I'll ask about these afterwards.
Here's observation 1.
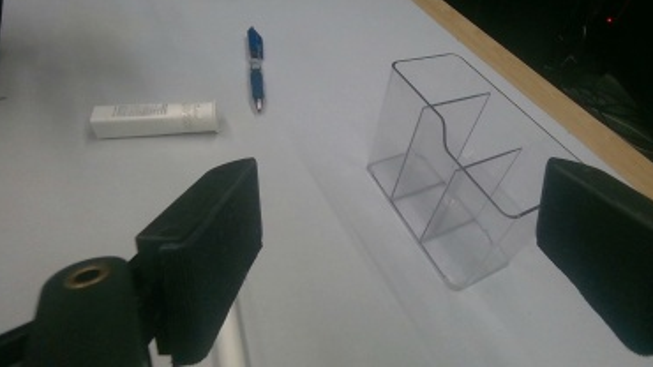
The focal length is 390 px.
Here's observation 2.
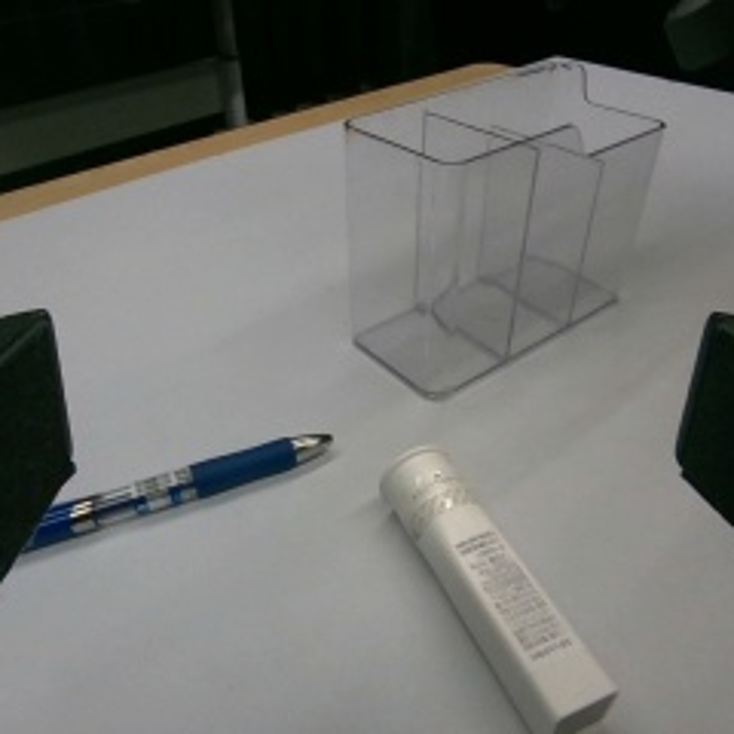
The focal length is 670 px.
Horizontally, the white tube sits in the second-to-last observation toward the left.
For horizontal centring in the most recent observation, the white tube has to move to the left.
